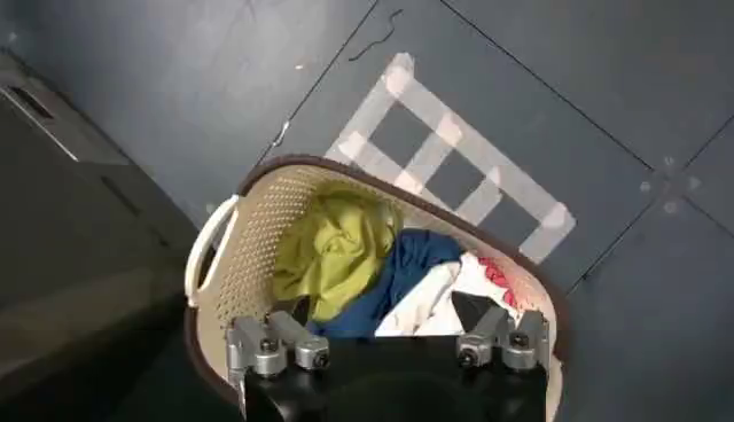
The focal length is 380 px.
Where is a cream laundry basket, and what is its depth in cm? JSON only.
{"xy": [227, 290], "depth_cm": 48.1}
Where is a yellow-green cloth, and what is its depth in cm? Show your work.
Position in the image: (335, 245)
Edges: (287, 230), (375, 274)
Size in the image = sqrt((375 - 287)^2 + (274 - 230)^2) = 98 px
True size: about 14.8 cm
Distance = focal length * true size / size in the image = 380 * 14.8 / 98 = 57.4 cm
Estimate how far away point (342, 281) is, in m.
0.549
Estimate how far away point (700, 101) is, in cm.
55.5
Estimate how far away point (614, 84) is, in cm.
56.7
